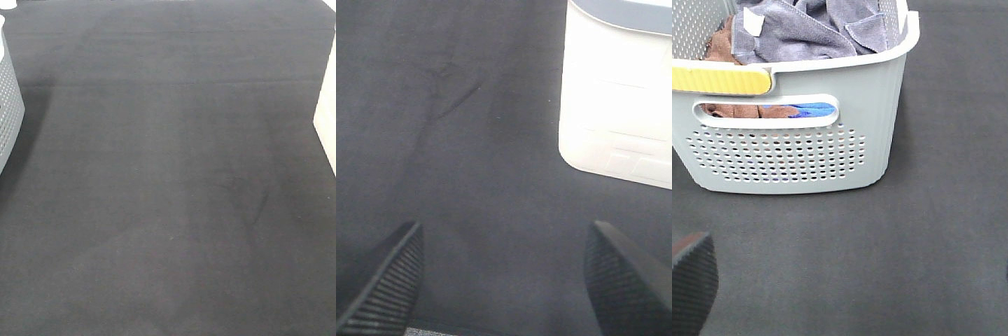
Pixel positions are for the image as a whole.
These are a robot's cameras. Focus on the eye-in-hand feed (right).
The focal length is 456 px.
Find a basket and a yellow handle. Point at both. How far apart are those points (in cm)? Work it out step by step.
Basket: pixel (787, 129), depth ≈ 37.1 cm
Yellow handle: pixel (697, 77), depth ≈ 31.1 cm
Difference across the image ≈ 5.9 cm
Depth difference = 37.1 − 31.1 = 6.0 cm
Straight-line distance = √(difference across the image² + depth difference²) = √(5.9² + 6.0²) = 8.4 cm
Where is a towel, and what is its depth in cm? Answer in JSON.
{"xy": [810, 24], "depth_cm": 47.6}
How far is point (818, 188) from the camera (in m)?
0.452
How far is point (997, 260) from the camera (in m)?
0.425
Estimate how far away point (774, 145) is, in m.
0.388
